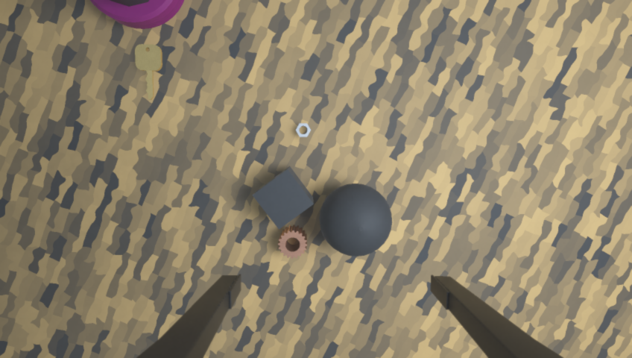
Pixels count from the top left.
Please report the distance between the lens and the ball @ column 355, row 219.
Answer: roughly 26.2 centimetres
Compute the depth of the cube @ column 284, row 198 in camera coordinates.
Answer: roughly 28.5 centimetres
depth from camera for the gear @ column 293, row 247
Answer: roughly 32.0 centimetres
Please report the distance between the lens and the nut @ column 298, row 128.
Answer: roughly 31.1 centimetres
Find the distance between the key @ column 148, row 63 and the camera.
Answer: roughly 30.3 centimetres
Estimate how far from the lens the point at column 329, row 20 is.
Answer: roughly 30.7 centimetres
Depth reading at the point at column 130, row 327?
Answer: roughly 33.5 centimetres
